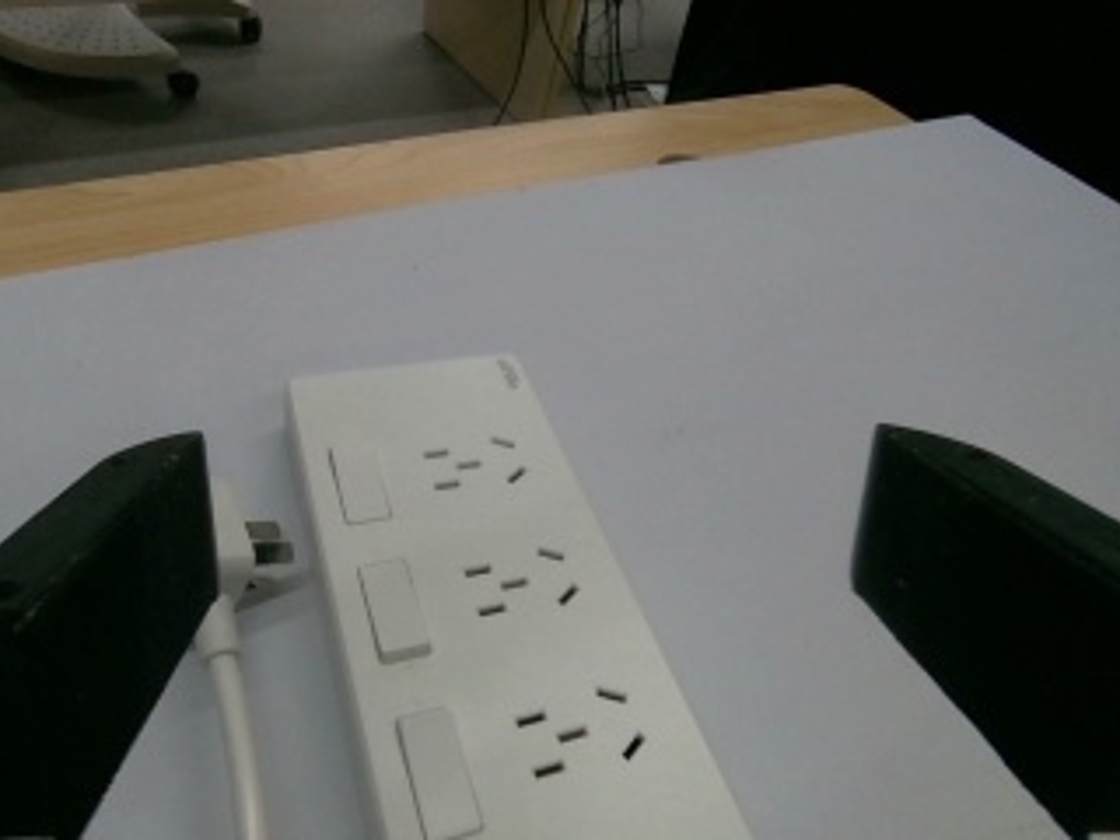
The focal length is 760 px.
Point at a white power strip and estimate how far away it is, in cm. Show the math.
Location: (502, 596)
Edge pixels: (336, 648), (627, 586)
Apparent span = sqrt((627 - 336)^2 + (648 - 586)^2) = 298 px
Real span: about 8.5 cm
Distance = focal length * real span / apparent span = 760 * 8.5 / 298 = 21.7 cm
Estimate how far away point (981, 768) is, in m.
0.22
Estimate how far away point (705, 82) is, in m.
1.34
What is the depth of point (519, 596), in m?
0.21
